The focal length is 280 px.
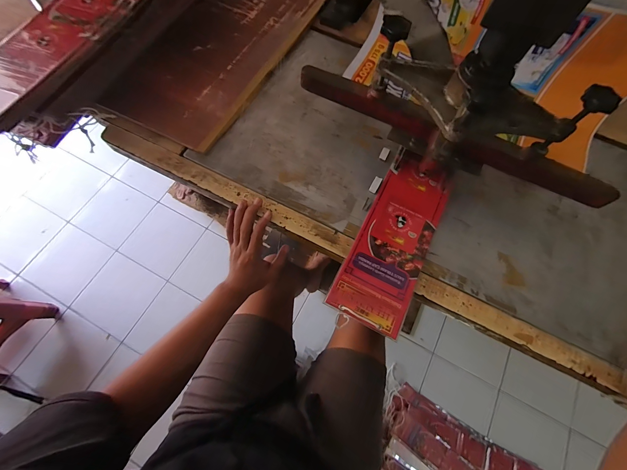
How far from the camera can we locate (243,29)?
0.582 metres

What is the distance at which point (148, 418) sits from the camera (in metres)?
0.403

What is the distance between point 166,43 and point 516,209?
2.484ft

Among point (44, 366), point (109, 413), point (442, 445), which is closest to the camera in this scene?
point (109, 413)

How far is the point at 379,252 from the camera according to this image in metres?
0.422

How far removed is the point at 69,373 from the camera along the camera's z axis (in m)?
1.213

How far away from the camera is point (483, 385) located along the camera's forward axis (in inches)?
47.51

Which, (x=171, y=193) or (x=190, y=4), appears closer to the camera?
(x=190, y=4)

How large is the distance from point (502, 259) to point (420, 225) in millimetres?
136

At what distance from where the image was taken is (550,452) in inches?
42.62

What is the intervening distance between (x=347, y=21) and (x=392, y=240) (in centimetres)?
52.1

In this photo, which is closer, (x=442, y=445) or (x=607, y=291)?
(x=607, y=291)

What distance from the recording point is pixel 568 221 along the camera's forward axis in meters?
0.458

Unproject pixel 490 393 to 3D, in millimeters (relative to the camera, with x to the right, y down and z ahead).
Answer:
(770, 692, 1199)

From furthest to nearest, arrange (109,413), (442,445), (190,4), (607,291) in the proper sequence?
(442,445)
(190,4)
(607,291)
(109,413)

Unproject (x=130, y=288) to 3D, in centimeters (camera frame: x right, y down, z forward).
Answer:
(-94.3, 27.7, 141.9)

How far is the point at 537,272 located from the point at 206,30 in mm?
828

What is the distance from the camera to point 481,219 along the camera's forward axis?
17.78 inches

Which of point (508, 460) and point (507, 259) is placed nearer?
point (507, 259)

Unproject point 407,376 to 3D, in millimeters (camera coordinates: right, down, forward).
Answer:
(406, 608, 1186)

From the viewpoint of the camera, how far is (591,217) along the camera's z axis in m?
0.462

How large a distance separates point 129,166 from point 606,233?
6.449 feet

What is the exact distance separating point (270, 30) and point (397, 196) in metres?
0.451
